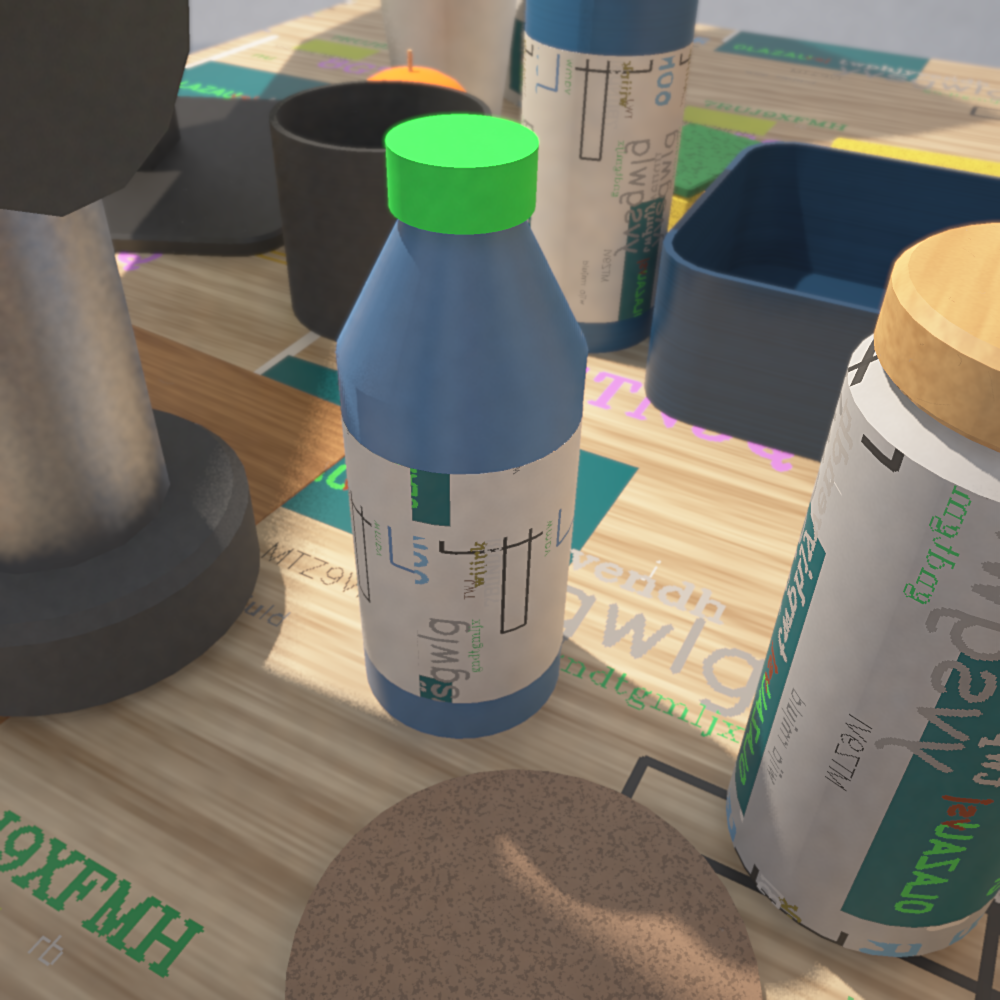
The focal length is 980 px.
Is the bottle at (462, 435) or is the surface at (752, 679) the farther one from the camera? The surface at (752, 679).
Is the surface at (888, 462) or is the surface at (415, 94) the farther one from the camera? The surface at (415, 94).
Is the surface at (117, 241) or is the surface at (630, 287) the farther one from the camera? The surface at (117, 241).
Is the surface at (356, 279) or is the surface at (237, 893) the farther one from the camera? The surface at (356, 279).
